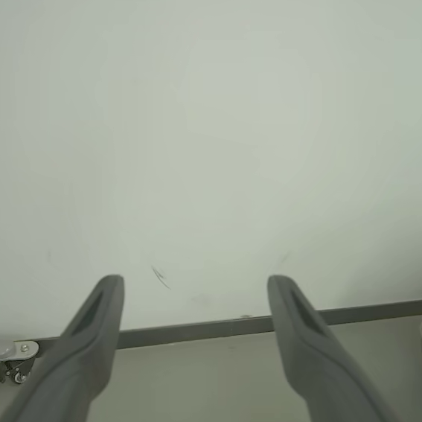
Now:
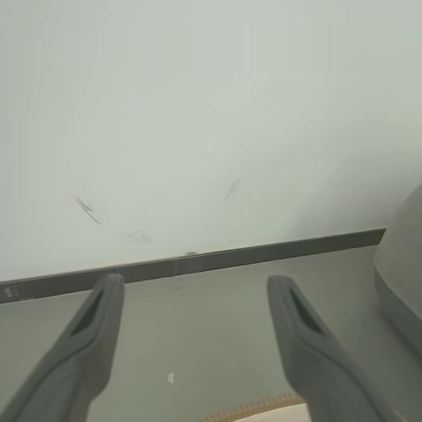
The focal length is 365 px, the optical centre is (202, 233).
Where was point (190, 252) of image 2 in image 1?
[244, 315]
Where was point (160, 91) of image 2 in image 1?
[223, 183]
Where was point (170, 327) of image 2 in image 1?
[226, 383]
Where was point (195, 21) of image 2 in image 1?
[252, 130]
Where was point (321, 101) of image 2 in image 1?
[362, 186]
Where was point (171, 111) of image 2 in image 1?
[232, 198]
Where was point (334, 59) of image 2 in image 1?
[372, 153]
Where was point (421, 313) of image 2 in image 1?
out of view
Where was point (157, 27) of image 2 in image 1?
[222, 136]
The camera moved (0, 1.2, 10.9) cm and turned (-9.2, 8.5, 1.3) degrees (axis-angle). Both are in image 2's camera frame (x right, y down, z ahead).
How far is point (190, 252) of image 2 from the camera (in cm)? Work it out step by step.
In image 1: (244, 315)
Lens distortion: small
Corrected for the turn = (244, 315) rotated by (9.2, -8.5, -1.3) degrees = (190, 254)
Shift in y = 254 - 252 = 2 px, too small to triangulate
Estimated depth: about 75.0 cm
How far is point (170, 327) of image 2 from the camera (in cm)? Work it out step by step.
In image 1: (226, 383)
Lens distortion: small
Corrected for the turn = (226, 383) rotated by (9.2, -8.5, -1.3) degrees = (174, 318)
Shift in y = 318 - 327 = -9 px, too small to triangulate
Estimated depth: about 65.2 cm
